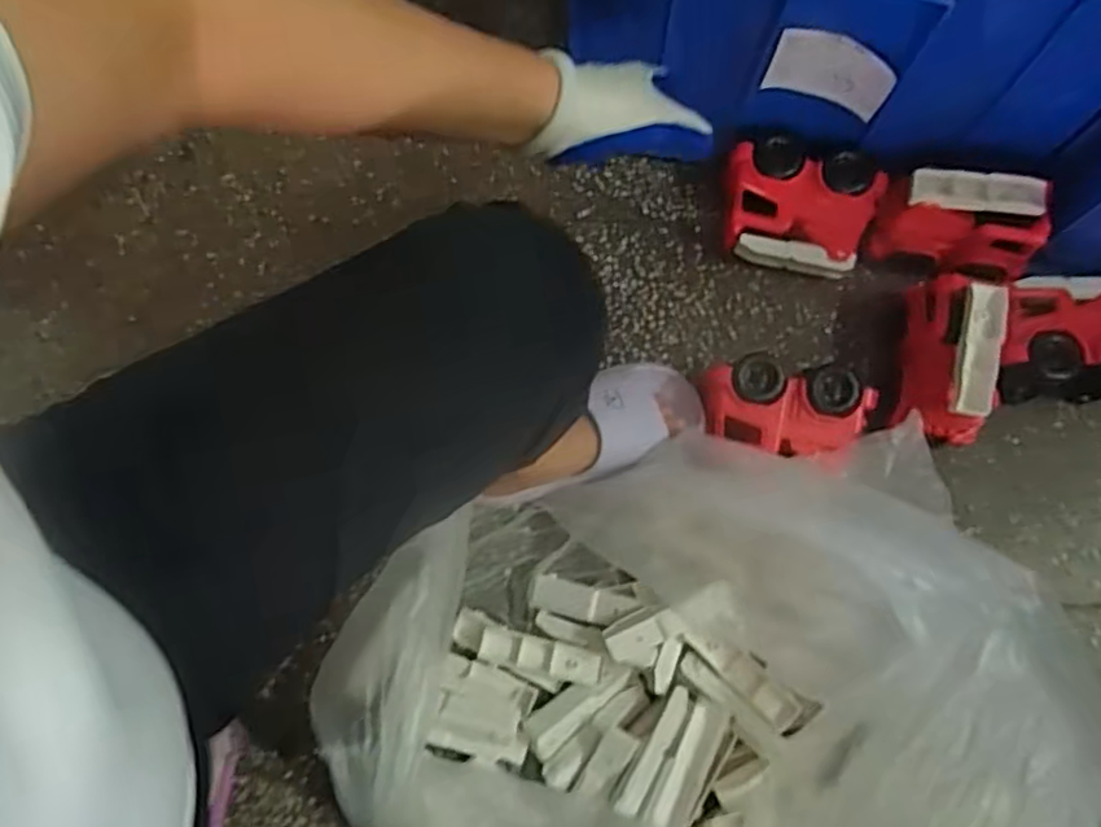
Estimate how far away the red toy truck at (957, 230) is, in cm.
75.2
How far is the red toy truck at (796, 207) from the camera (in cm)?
79.5
